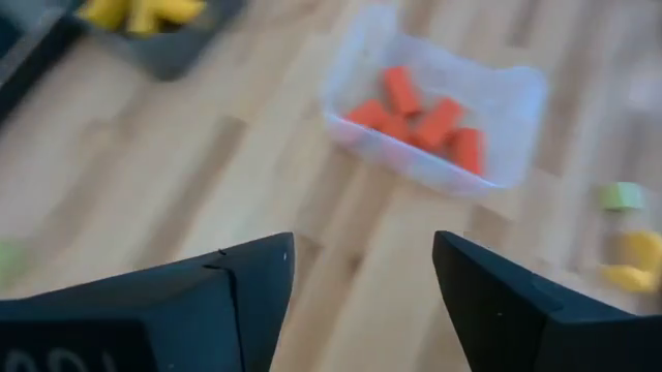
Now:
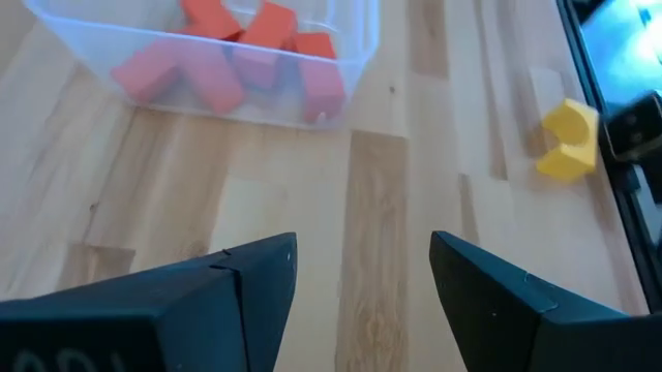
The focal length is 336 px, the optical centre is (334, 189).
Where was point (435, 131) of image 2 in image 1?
[535, 220]
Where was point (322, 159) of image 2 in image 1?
[448, 219]
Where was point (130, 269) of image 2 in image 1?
[320, 255]
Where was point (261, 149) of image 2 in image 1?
[410, 199]
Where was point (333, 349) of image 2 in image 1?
[422, 343]
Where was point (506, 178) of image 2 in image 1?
[577, 271]
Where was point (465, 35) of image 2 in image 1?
[589, 143]
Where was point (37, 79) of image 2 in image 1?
[285, 111]
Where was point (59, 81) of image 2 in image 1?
[296, 115]
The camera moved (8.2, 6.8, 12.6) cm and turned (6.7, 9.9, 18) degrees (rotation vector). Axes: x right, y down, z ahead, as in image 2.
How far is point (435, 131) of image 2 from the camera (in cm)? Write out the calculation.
In image 1: (535, 220)
Lens distortion: small
Without the rotation = (535, 220) rotated by (-6.7, -9.9, -18) degrees = (470, 205)
Parallax in y = 205 - 131 = 74 px
Pixels from centre = 205 - 189 = 16 px
Depth = (focal length * move down - pixels from centre * move ahead) / parallax = (336 * 6.8 - 16 * 12.6) / 74 = (2284.8 - 201.6) / 74 = 2083.2 / 74 = 28.2 cm
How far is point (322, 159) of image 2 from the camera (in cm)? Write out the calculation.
In image 1: (448, 219)
Lens distortion: small
Without the rotation = (448, 219) rotated by (-6.7, -9.9, -18) degrees = (398, 229)
Parallax in x = 398 - 322 = 76 px
Pixels from centre = 398 - 334 = 64 px
Depth = (focal length * move right - pixels from centre * move ahead) / parallax = (336 * 8.2 - 64 * 12.6) / 76 = (2755.2 - 806.4) / 76 = 1948.8 / 76 = 25.6 cm
